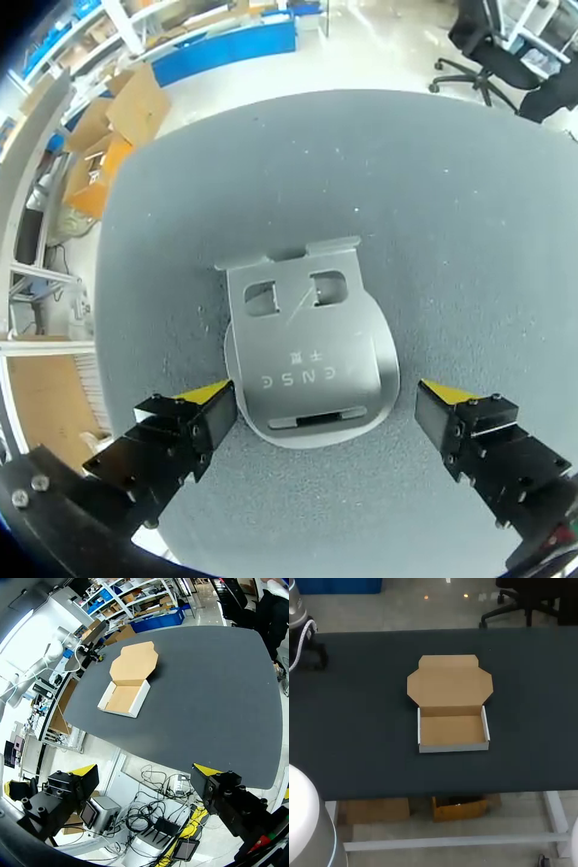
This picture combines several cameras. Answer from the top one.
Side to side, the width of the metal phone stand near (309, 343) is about 9 cm.
